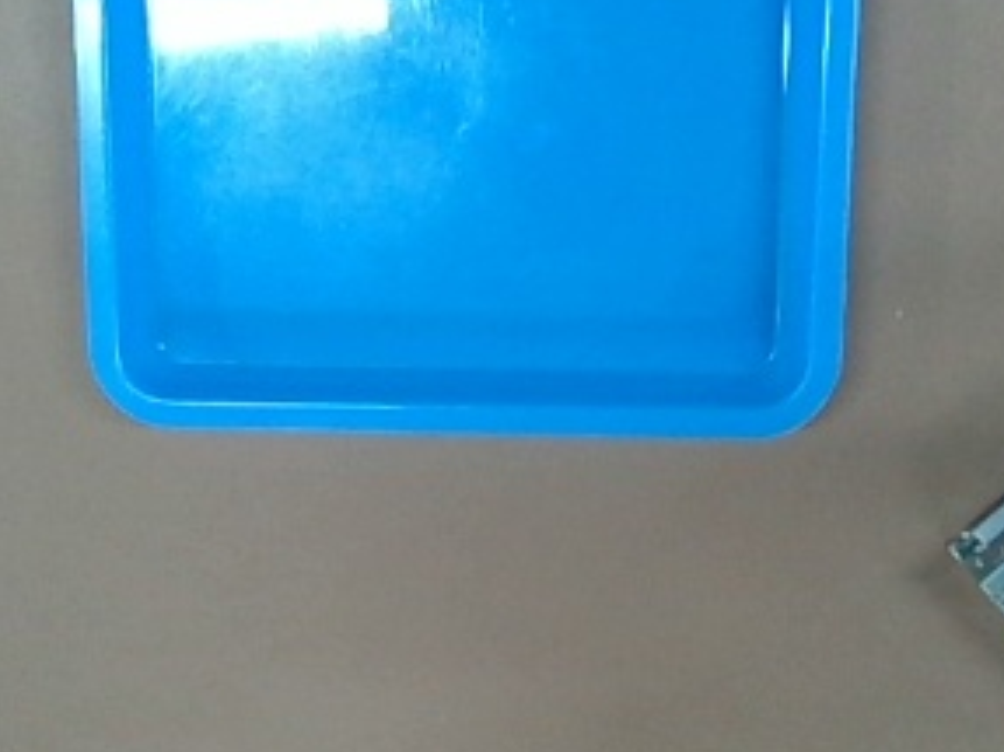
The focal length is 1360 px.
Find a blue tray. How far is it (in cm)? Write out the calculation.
Position in the image: (470, 99)
Endpoints: (82, 124), (851, 124)
Span in the image = 851 − 82 = 769 px
Physical span ≈ 33.1 cm
Depth = focal length × physical span / span in the image = 1360 × 33.1 / 769 = 58.5 cm
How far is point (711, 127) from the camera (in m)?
0.605
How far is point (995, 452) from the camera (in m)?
0.627
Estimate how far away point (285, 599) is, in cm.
65.3
